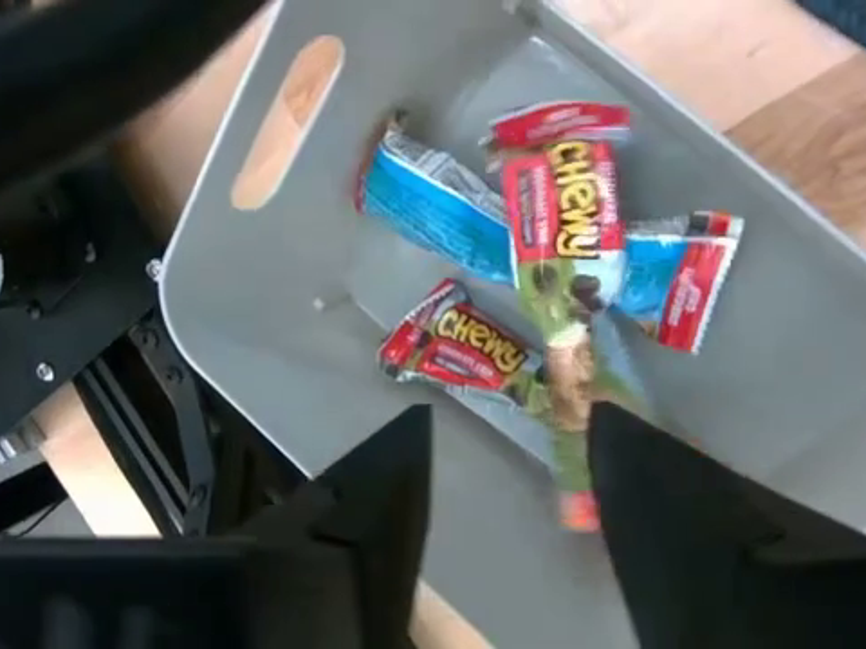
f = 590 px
Sliding the grey bin @ column 818, row 363 over to the long red bar @ column 565, row 219 would move it in the image in this vertical direction: up.
The sideways direction that takes the gripper toward the grey bin @ column 818, row 363 is right.
The gripper backs away from the long red bar @ column 565, row 219 by moving to the left.
